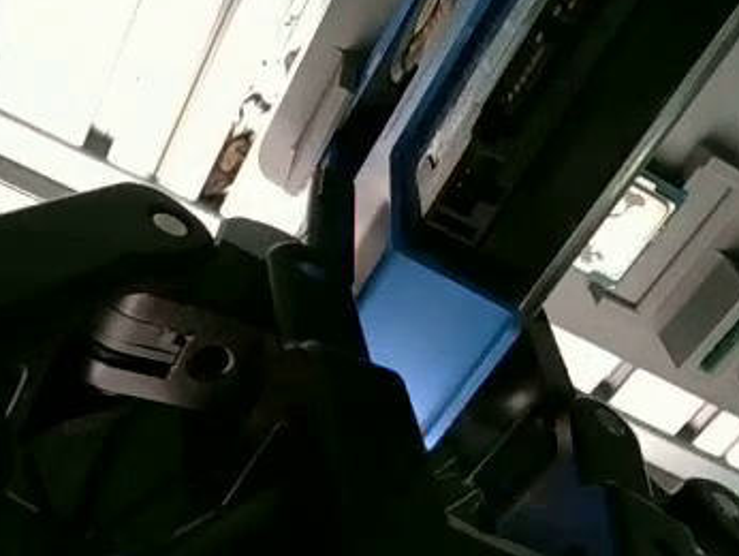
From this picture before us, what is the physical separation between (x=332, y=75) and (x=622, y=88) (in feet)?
0.507

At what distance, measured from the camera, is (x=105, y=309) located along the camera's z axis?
3.95 inches

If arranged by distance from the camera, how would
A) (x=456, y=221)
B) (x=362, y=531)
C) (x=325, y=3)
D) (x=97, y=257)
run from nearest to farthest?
(x=362, y=531) < (x=97, y=257) < (x=456, y=221) < (x=325, y=3)

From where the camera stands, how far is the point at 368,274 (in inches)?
4.73

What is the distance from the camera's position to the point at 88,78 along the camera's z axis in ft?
0.864

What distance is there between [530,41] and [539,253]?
2.8 centimetres

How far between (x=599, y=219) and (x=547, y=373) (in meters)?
0.029

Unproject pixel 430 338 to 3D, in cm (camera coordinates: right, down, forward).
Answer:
(0.9, 0.9, 12.0)

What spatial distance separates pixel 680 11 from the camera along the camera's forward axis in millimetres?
104

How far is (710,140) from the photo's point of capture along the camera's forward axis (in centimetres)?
26.4

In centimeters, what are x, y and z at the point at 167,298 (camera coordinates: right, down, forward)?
(-2.5, 0.3, 10.3)

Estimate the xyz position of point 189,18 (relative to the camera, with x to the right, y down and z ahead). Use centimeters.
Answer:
(-5.4, -7.8, 25.5)

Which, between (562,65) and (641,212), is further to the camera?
(641,212)

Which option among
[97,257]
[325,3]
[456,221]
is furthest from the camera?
[325,3]

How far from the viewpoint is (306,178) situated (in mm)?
267

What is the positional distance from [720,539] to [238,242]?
0.259 feet

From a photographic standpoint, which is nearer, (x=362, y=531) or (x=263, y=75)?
(x=362, y=531)

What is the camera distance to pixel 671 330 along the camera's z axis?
0.937 feet

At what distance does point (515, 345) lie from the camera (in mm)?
139

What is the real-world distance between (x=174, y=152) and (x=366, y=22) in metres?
0.075

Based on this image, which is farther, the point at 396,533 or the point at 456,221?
the point at 456,221

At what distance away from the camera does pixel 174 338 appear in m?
0.104
